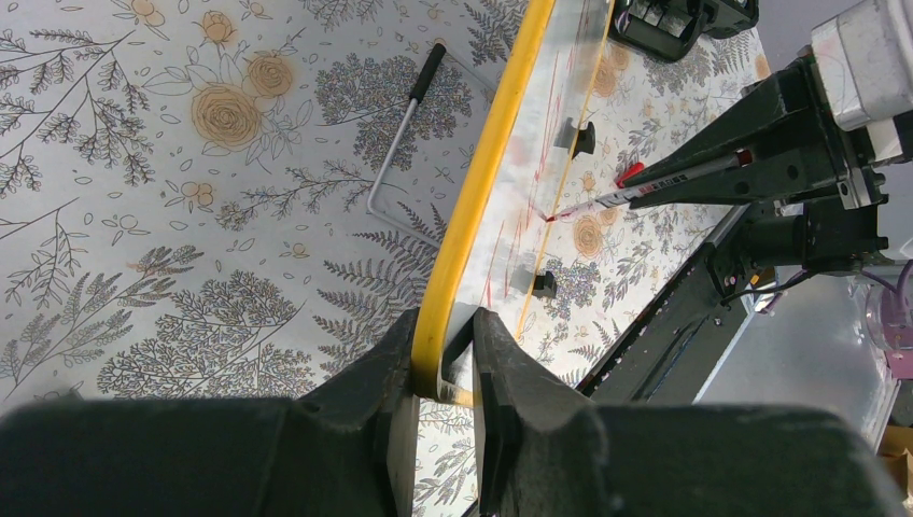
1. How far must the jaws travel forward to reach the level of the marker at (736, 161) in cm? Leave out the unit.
14.0
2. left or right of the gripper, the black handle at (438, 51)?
left
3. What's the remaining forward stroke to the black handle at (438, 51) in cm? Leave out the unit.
28.4
